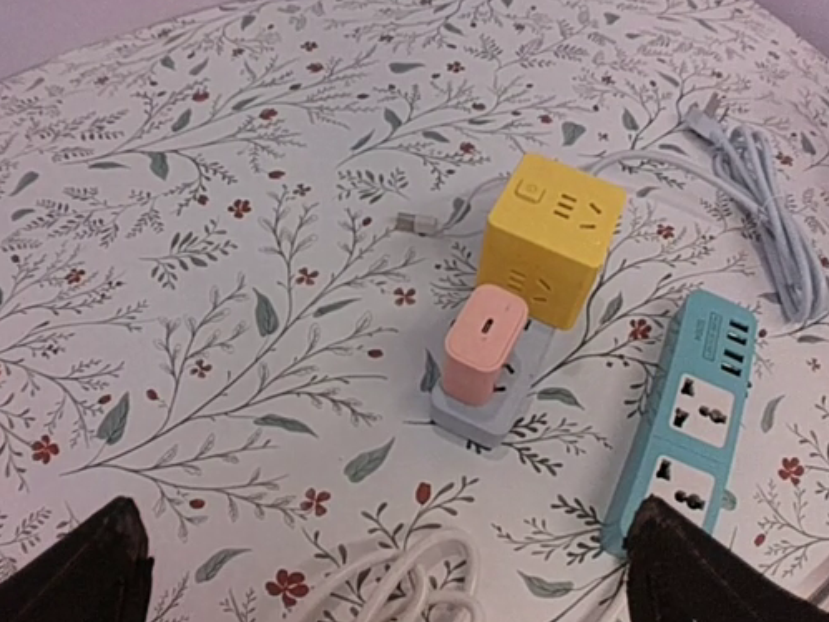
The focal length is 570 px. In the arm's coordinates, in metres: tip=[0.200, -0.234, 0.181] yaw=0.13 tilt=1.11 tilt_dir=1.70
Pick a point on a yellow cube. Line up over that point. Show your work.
Yellow cube: pixel (555, 238)
Where the gripper would land: (385, 598)
Gap right in the image: about 0.079 m
Gap up in the image: about 0.148 m
Image right, in the arm's axes = (cos(yaw), sin(yaw)) = (cos(0.13), sin(0.13)) = (0.992, 0.130)
Image up, in the arm's axes = (-sin(yaw), cos(yaw)) = (-0.130, 0.992)
Move = gap right * image right + gap up * image up = 0.079 * (0.992, 0.130) + 0.148 * (-0.130, 0.992) = (0.059, 0.157) m
Target = tip + move = (0.200, -0.234) + (0.059, 0.157) = (0.259, -0.077) m
Distance to move = sqrt(0.059^2 + 0.157^2) = 0.168 m
Lined up before the move (within 0.02 m)? 0.168 >= 0.02, so no
